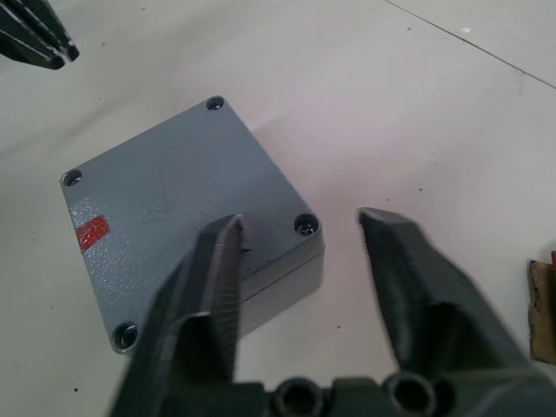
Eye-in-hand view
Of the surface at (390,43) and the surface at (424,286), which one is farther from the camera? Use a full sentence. Of the surface at (424,286) and the surface at (390,43), the more distant from the viewpoint is the surface at (390,43).
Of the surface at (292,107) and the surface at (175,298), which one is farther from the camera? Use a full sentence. Of the surface at (175,298) and the surface at (292,107), the more distant from the viewpoint is the surface at (292,107).
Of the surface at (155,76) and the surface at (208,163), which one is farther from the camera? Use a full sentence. Of the surface at (208,163) and the surface at (155,76), the more distant from the viewpoint is the surface at (155,76).
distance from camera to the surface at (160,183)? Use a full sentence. The surface at (160,183) sits 11.8 centimeters from the camera.
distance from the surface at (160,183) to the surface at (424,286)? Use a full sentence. The surface at (160,183) and the surface at (424,286) are 9.0 centimeters apart.
